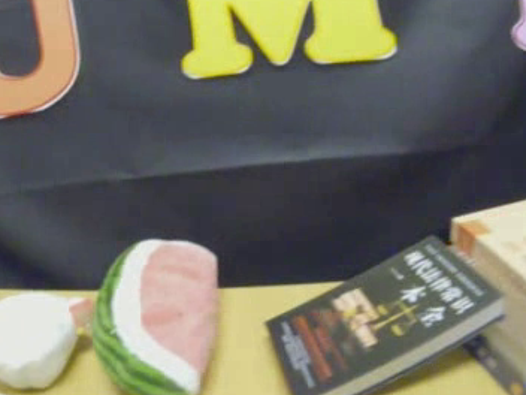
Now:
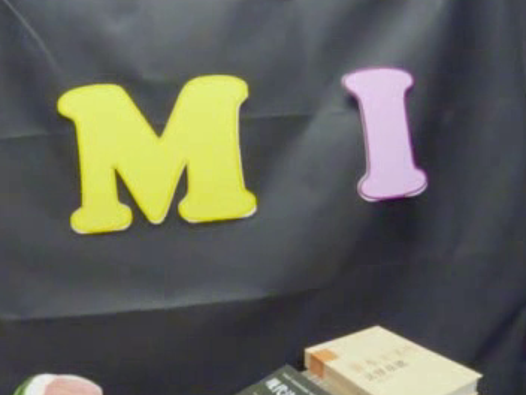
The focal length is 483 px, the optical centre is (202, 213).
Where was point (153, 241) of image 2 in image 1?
[278, 86]
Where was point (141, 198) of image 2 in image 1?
[261, 37]
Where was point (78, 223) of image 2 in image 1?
[191, 67]
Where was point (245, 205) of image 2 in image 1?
[384, 45]
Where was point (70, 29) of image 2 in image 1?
out of view
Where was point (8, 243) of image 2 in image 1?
[114, 94]
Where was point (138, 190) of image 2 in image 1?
[257, 29]
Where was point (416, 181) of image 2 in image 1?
out of view
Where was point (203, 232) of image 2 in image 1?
[336, 75]
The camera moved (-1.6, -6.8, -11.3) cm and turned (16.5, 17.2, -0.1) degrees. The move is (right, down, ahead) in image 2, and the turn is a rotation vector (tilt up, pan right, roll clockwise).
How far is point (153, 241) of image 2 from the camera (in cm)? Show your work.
In image 1: (278, 86)
Lens distortion: too large to triangulate
Estimated depth ≈ 89.6 cm
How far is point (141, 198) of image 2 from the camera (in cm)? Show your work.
In image 1: (261, 37)
Lens distortion: too large to triangulate
Estimated depth ≈ 88.8 cm
